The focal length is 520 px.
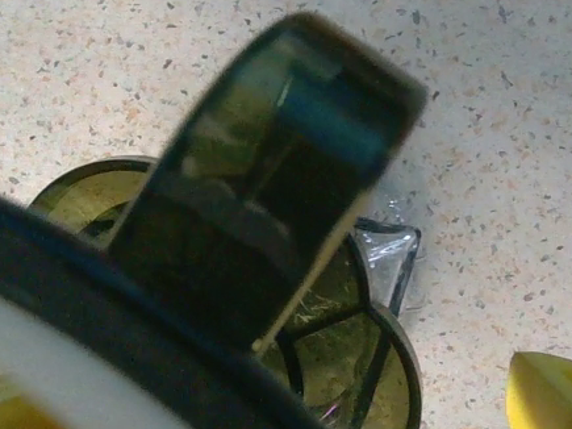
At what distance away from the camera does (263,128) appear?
56 millimetres

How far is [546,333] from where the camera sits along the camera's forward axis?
193 millimetres

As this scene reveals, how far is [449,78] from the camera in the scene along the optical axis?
184mm

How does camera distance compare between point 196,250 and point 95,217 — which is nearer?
point 196,250

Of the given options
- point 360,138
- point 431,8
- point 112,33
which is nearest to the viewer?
point 360,138

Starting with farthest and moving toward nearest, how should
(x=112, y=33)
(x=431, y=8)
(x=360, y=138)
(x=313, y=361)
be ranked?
(x=112, y=33), (x=431, y=8), (x=313, y=361), (x=360, y=138)

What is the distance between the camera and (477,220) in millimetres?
191

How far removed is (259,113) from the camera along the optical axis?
5.5 centimetres

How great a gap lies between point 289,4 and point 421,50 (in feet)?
0.172

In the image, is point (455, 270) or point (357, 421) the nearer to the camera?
point (357, 421)

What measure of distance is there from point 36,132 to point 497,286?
0.639 ft

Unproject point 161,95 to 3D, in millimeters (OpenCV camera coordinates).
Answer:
(-49, -47, 206)

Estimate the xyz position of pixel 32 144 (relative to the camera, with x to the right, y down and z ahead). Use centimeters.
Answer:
(-10.3, -2.9, 21.9)

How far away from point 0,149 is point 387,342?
0.617 feet

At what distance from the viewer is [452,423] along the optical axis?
206 millimetres

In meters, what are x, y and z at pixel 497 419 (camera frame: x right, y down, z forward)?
(0.085, 0.082, 0.202)

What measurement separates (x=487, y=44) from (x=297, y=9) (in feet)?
0.235

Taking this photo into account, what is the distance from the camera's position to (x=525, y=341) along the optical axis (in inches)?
7.68

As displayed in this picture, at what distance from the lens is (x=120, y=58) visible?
0.677ft

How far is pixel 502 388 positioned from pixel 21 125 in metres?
0.222

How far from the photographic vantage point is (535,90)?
0.179 m

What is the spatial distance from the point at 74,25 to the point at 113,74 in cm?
2.5

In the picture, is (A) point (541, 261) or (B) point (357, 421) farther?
(A) point (541, 261)
